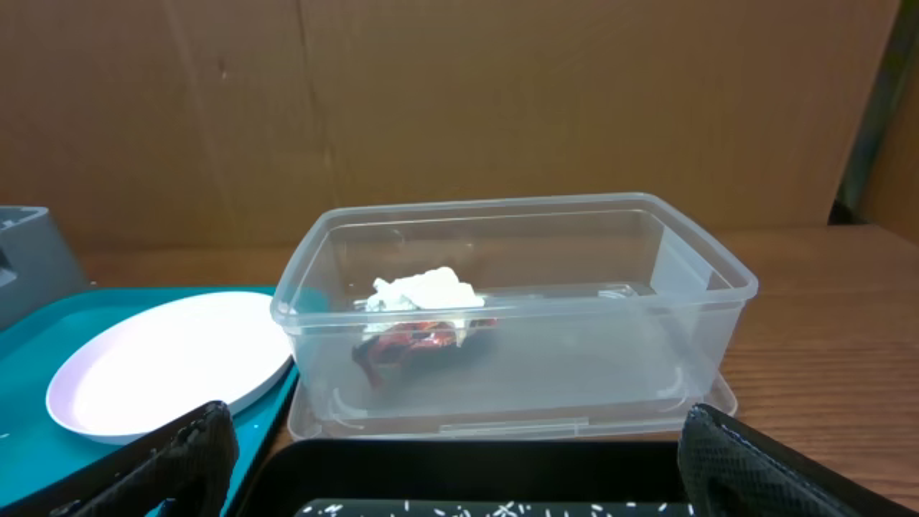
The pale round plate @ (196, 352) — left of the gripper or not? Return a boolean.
true

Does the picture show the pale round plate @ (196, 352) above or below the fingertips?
above

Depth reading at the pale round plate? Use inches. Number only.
16.1

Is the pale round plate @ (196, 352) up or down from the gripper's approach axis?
down

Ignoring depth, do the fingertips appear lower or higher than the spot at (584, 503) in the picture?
higher

